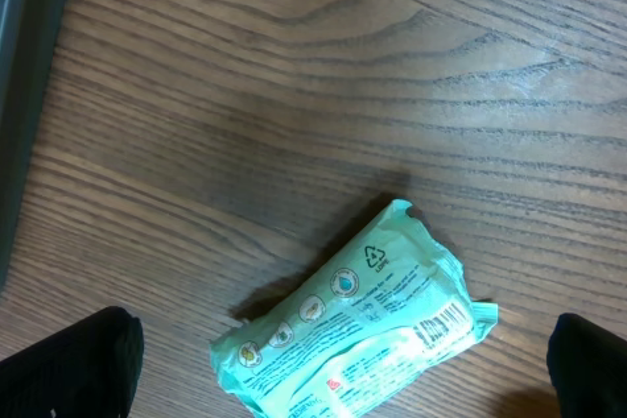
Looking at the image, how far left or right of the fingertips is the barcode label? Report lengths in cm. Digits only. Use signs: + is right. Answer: +5.0
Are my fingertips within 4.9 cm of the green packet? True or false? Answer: false
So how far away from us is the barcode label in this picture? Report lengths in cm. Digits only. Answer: 19.7
